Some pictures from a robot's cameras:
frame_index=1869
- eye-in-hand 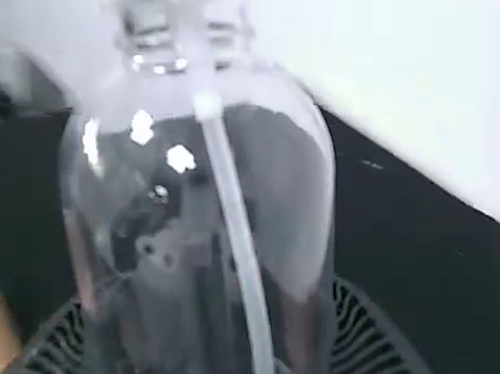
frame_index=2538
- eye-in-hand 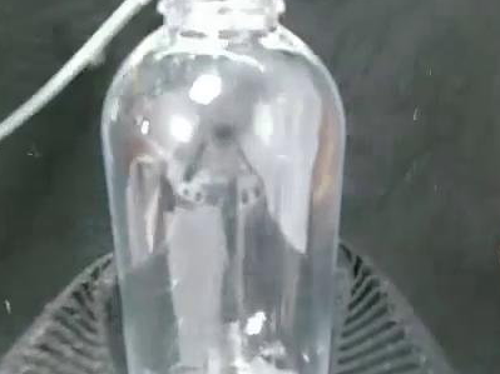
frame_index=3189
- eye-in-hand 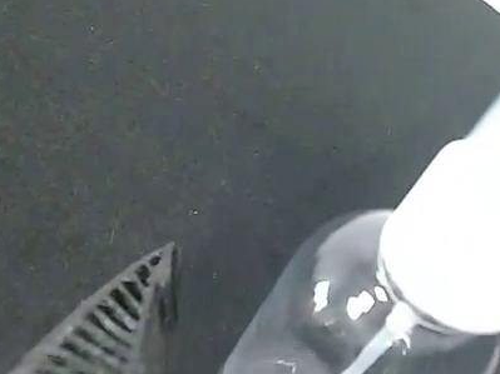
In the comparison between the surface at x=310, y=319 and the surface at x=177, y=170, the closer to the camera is the surface at x=310, y=319.
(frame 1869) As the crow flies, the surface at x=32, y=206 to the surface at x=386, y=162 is 26.4 cm.
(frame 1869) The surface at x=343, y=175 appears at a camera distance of 42.6 cm.
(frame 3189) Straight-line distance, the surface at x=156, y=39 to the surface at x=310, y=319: 17.2 cm.
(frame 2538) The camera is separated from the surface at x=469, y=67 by 19.3 cm.
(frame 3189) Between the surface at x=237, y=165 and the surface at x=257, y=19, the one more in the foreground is the surface at x=237, y=165.
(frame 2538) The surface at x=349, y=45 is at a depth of 19.6 cm.
